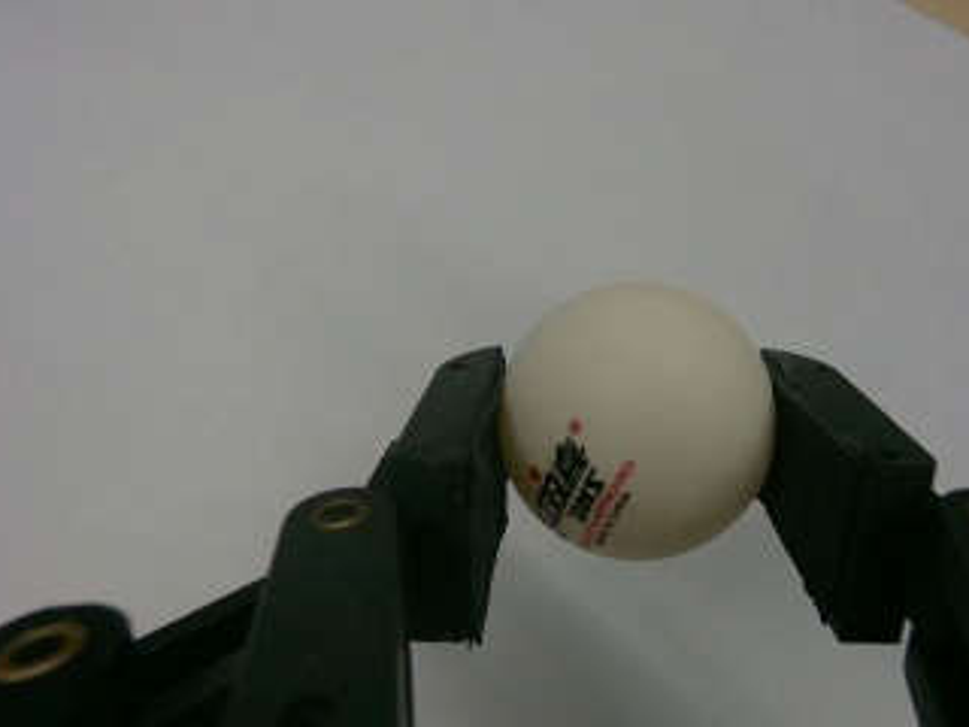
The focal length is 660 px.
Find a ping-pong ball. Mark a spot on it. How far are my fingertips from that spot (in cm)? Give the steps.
Where the fingertips would meet: at (629, 401), depth ≈ 11.2 cm
Ping-pong ball: at (637, 401), depth ≈ 7.3 cm
Forward = object depth - fingertip depth = 7.3 - 11.2 = -3.9 cm
Right of the fingertips ≈ -0.2 cm
Down from the fingertips ≈ -0.2 cm
Total distance = √(forward² + right² + down²) = √((-3.9)² + (-0.2)² + (-0.2)²) = 3.9 cm
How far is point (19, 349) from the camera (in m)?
0.161
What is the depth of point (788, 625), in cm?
15.6
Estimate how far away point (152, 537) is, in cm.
14.5
